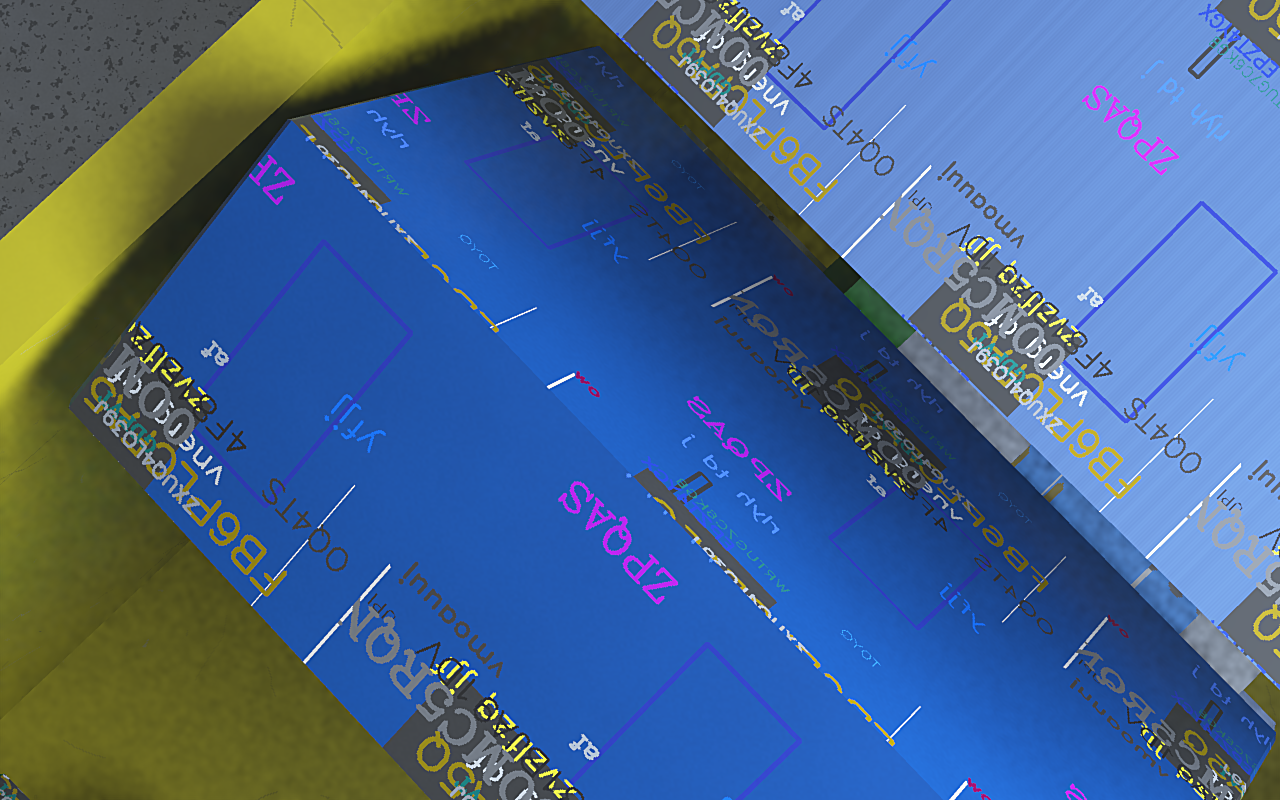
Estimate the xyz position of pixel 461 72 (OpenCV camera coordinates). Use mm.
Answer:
(-30, -55, 461)

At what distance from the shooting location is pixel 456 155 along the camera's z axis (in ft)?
1.300

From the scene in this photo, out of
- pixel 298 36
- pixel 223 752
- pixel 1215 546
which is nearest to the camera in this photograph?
pixel 1215 546

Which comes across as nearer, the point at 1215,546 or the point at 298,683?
the point at 1215,546

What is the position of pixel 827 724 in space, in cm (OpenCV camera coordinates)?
(2.5, 4.3, 35.8)

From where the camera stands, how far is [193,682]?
60.1 cm

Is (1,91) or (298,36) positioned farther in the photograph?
(1,91)

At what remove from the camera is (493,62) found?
473 millimetres

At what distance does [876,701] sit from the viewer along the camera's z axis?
36.1 cm

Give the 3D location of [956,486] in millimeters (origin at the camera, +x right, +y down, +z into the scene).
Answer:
(50, 14, 428)

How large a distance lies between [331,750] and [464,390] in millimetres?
246

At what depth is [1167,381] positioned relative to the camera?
13.47 inches

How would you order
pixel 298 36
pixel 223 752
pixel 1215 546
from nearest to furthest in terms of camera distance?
pixel 1215 546, pixel 298 36, pixel 223 752

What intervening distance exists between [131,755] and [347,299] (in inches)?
9.98

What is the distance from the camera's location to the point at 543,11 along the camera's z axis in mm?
471

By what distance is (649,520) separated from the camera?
1.189ft

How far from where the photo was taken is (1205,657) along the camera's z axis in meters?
0.461

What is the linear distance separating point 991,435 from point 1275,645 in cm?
12.1

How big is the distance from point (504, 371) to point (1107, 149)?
0.085 meters

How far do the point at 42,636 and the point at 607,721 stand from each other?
226 mm

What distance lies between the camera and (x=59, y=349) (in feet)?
1.337

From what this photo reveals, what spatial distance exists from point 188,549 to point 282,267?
0.239 metres
